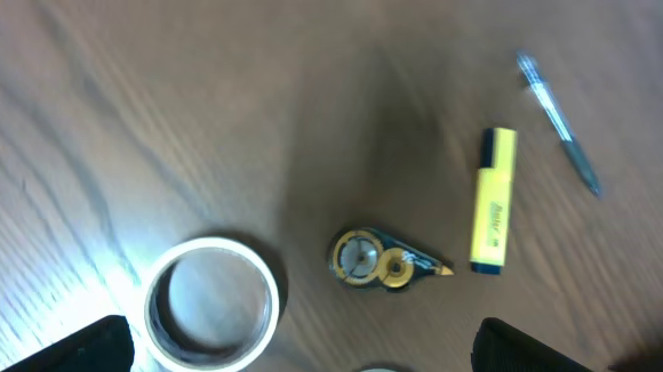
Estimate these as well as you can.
Suppose two copies of the tape roll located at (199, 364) slid sideways at the same speed in opposite directions. Which way, left or right, is the one that exits the photo last going?
Right.
If sunlight bounced off a mirror at the yellow-black correction tape dispenser and landed on the tape roll, which way in the frame would the reflected light travel, left or right?
Left.
Turn the image a quarter turn counterclockwise. Which of the tape roll or the yellow-black correction tape dispenser would then be further left?
The yellow-black correction tape dispenser.
Sorting the yellow-black correction tape dispenser and the tape roll by pixel row counted from the top, largest first, which ends up first in the list: the yellow-black correction tape dispenser or the tape roll?
The tape roll.
